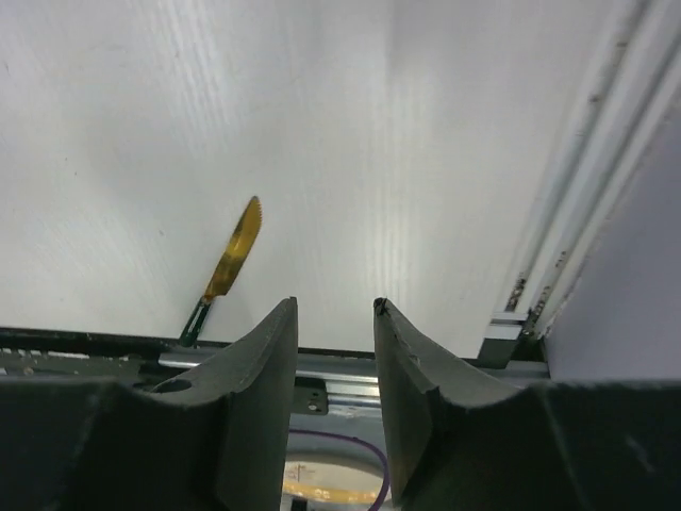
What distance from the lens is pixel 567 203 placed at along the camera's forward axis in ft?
0.84

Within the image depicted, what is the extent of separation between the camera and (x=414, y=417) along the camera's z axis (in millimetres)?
67

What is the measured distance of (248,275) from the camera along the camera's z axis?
0.31 meters

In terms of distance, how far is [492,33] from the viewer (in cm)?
17.2

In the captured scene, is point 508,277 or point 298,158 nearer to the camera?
point 298,158

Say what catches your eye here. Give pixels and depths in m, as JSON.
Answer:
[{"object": "knife", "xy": [229, 266], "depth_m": 0.297}, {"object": "rail", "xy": [596, 160], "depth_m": 0.233}]

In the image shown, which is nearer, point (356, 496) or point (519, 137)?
point (519, 137)

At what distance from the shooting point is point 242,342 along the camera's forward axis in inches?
4.01

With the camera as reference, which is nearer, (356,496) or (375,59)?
(375,59)

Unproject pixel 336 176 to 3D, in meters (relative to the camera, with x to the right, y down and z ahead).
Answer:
(-0.002, -0.045, 0.233)

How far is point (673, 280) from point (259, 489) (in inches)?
10.42

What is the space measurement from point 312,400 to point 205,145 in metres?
0.31

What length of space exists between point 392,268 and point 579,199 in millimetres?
124

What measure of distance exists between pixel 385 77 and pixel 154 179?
0.15m

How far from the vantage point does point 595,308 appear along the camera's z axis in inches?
12.70

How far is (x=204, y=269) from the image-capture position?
0.31 metres

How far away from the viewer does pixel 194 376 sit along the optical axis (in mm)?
81

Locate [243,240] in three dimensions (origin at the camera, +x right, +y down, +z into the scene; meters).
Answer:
(-0.065, -0.011, 0.277)
